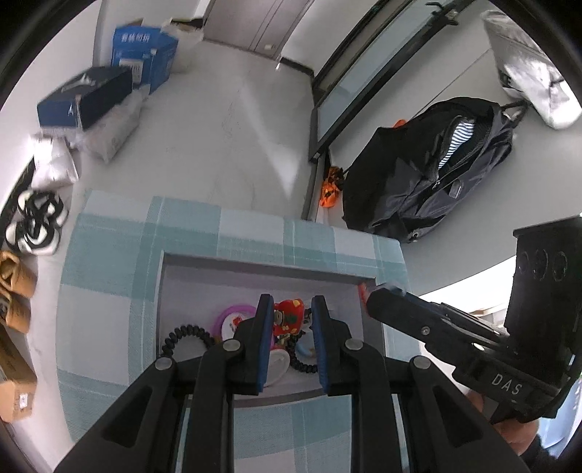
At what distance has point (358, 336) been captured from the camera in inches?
7.90

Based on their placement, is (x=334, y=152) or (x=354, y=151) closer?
(x=354, y=151)

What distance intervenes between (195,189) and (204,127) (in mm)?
361

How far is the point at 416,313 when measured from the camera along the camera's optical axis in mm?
104

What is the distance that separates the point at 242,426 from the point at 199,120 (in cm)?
106.7

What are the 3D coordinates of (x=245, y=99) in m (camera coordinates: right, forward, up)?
(-0.257, 1.058, 0.847)

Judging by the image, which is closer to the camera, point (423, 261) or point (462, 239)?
point (462, 239)

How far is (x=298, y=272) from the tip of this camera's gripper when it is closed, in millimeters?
44

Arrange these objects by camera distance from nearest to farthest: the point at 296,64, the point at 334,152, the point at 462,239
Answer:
the point at 462,239 < the point at 334,152 < the point at 296,64

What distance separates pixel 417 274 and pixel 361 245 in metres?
0.294

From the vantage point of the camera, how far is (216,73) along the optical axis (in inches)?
41.89

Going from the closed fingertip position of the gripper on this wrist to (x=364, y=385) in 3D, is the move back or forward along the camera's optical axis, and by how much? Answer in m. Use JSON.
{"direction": "back", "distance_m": 0.074}

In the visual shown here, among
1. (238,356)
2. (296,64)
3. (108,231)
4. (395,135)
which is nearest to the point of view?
(238,356)

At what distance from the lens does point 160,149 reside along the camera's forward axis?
68.1 cm

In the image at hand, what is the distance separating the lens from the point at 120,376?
0.384 ft

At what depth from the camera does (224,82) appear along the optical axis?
3.461ft

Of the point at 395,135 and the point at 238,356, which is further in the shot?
the point at 395,135

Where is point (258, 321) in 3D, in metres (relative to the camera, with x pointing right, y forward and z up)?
(-0.014, 0.093, -0.032)

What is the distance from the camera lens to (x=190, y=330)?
148 mm

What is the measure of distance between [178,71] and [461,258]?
157.1 cm

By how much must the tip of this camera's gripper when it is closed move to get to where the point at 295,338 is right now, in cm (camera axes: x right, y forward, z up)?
(0.5, 6.0, -4.6)

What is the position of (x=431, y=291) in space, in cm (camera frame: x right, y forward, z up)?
(32.5, 44.0, -10.0)

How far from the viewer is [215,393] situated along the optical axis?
5.4cm

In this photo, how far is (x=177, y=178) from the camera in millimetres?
677

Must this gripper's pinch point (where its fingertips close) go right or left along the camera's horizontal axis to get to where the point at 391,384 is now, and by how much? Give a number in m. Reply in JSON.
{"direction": "right", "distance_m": 0.036}

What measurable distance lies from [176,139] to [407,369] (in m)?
0.961

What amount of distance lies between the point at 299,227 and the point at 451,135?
0.277 m
